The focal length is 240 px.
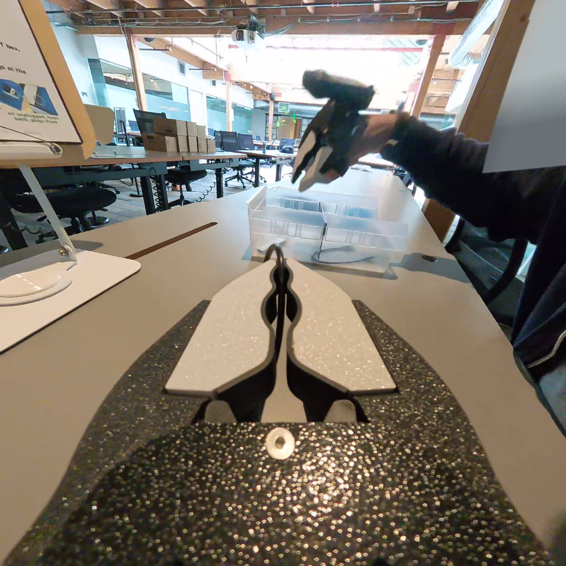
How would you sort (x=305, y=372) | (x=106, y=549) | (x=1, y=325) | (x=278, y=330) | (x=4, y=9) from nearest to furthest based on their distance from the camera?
(x=106, y=549), (x=305, y=372), (x=278, y=330), (x=1, y=325), (x=4, y=9)

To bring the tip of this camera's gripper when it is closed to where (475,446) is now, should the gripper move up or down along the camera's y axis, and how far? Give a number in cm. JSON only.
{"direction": "down", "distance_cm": 4.7}

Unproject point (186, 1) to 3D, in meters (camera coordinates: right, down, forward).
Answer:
(-1.910, -5.561, 4.683)

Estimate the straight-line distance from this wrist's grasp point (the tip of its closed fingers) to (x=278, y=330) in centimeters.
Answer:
9.0

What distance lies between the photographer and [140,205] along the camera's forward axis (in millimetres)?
3323

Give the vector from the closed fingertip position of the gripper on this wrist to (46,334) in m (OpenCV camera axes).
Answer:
(-0.253, 0.066, 0.111)

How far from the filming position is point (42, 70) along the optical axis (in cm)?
31.2

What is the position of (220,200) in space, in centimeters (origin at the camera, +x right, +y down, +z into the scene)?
(-22.0, -28.8, 83.0)

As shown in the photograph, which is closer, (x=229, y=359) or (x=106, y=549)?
(x=106, y=549)

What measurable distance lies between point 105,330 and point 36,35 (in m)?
0.39

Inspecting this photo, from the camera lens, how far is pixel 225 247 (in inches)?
19.54

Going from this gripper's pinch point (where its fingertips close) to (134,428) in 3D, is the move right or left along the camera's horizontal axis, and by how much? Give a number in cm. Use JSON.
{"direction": "left", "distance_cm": 3.4}

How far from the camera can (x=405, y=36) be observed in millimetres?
4497

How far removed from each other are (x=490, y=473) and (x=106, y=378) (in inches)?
10.61

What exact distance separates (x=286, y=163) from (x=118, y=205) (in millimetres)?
2849

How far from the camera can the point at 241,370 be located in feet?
0.22

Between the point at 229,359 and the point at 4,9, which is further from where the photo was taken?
the point at 4,9

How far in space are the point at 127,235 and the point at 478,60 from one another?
7.16 meters

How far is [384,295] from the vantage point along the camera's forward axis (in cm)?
39.2

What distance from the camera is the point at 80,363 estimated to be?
0.749 feet

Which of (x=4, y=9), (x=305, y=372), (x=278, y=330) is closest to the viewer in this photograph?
(x=305, y=372)

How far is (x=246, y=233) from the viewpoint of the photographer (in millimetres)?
575

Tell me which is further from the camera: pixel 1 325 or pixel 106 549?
pixel 1 325

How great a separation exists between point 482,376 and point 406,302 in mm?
141

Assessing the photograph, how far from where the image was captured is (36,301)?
0.29 m

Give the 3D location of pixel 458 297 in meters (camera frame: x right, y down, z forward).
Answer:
(0.303, 0.025, 0.411)

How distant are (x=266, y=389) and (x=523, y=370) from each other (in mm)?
358
